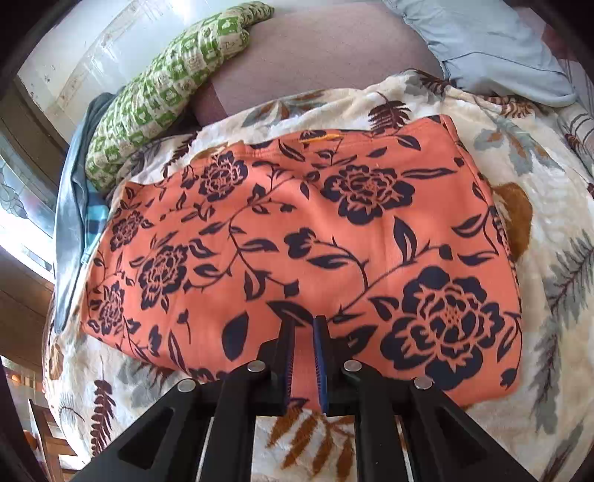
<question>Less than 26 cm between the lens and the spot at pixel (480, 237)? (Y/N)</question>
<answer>Y.</answer>
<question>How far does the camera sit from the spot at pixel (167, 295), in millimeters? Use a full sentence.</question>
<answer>From the lens, the spot at pixel (167, 295) is about 175 mm away.</answer>
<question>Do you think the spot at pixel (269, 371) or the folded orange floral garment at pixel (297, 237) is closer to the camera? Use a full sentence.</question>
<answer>The nearer to the camera, of the spot at pixel (269, 371) and the folded orange floral garment at pixel (297, 237), is the spot at pixel (269, 371).</answer>
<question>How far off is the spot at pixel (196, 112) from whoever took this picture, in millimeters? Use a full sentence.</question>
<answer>The spot at pixel (196, 112) lies at roughly 399 mm from the camera.</answer>
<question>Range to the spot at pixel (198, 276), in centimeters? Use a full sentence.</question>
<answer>The spot at pixel (198, 276) is at a depth of 17.8 cm.</answer>
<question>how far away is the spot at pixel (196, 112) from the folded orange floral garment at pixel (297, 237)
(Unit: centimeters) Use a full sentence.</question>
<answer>The distance from the folded orange floral garment at pixel (297, 237) to the spot at pixel (196, 112) is 45.8 cm.</answer>
